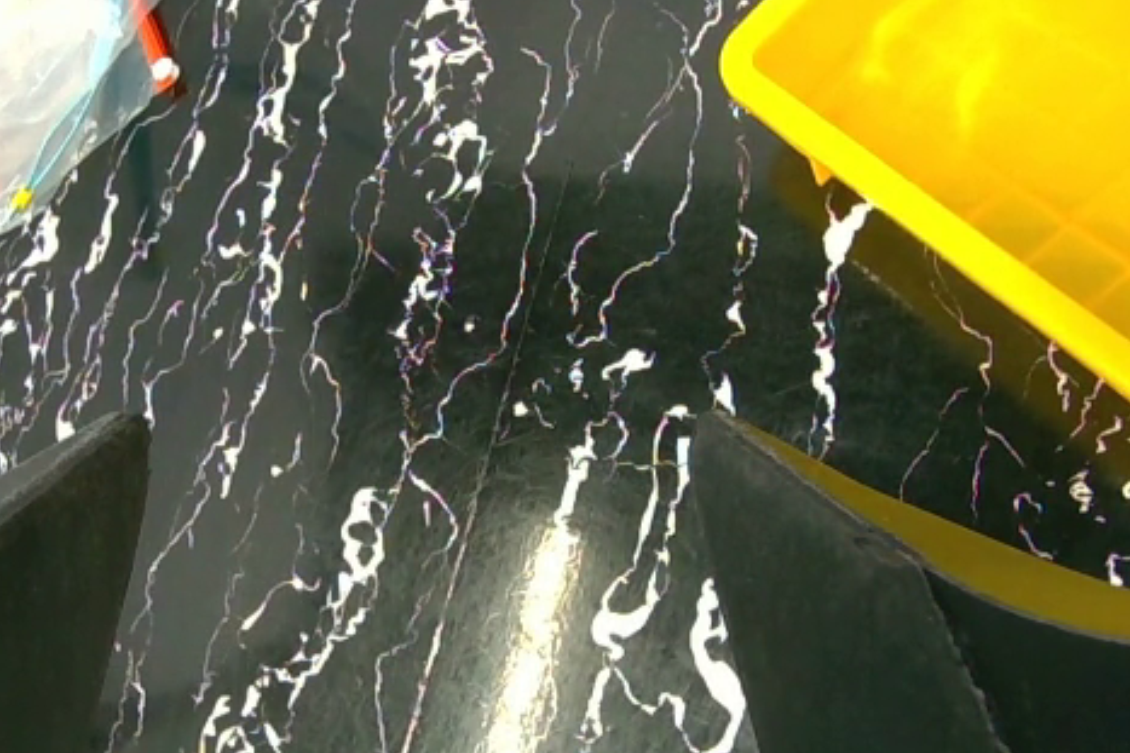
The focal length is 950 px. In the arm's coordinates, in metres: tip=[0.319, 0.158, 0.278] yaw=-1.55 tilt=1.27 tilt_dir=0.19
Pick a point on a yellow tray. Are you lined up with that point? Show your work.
Yellow tray: pixel (1000, 83)
Going straight down, the gripper lands at: (746, 565)
Gap right in the picture ≈ 0.121 m
Gap up in the picture ≈ 0.176 m
Picture right, in the arm's axes = (cos(yaw), sin(yaw)) = (cos(-1.55), sin(-1.55)) = (0.021, -1.000)
Picture up, in the arm's axes = (-sin(yaw), cos(yaw)) = (1.000, 0.021)
Move = gap right × picture right + gap up × picture up = 0.121 × (0.021, -1.000) + 0.176 × (1.000, 0.021) = (0.179, -0.117) m
Goal = tip + move = (0.319, 0.158) + (0.179, -0.117) = (0.498, 0.041) m
Length of the move = √(0.179² + (-0.117)²) = 0.214 m
Lined up (within 0.02 m)? 0.214 ≥ 0.02, so no
